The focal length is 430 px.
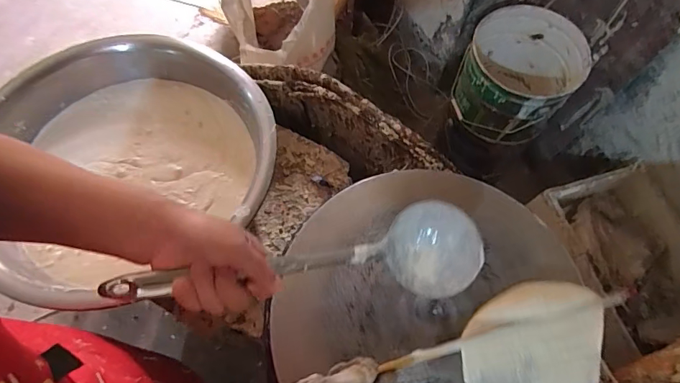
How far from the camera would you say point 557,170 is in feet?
5.346

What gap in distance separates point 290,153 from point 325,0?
52.1cm

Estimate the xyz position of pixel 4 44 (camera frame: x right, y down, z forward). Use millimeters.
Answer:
(-1374, -599, 1770)

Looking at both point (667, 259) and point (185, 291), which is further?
point (667, 259)

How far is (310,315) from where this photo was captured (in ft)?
1.713

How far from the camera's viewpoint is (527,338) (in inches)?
19.37

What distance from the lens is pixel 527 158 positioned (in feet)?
5.527

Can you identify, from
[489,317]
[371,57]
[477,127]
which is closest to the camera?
[489,317]

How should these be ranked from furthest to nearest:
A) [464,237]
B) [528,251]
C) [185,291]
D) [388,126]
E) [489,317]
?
[388,126] > [528,251] > [489,317] > [464,237] > [185,291]

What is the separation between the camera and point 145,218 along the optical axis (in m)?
0.347

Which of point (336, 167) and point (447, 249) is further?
point (336, 167)

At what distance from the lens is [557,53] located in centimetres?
124.7

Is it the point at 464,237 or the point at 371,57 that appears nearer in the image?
the point at 464,237

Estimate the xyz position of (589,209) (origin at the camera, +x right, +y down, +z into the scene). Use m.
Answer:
(0.772, 0.057, 1.334)

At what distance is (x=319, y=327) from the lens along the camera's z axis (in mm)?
514

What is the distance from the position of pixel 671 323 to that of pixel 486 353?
1.014 m

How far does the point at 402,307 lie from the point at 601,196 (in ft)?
3.767

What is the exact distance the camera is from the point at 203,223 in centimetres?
34.8

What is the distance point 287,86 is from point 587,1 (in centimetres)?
94.1

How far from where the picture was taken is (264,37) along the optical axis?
4.458ft

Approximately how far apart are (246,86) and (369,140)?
0.942 ft

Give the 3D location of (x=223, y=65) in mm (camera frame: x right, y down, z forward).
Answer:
(-220, -236, 813)

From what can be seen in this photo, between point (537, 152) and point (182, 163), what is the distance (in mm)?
1347
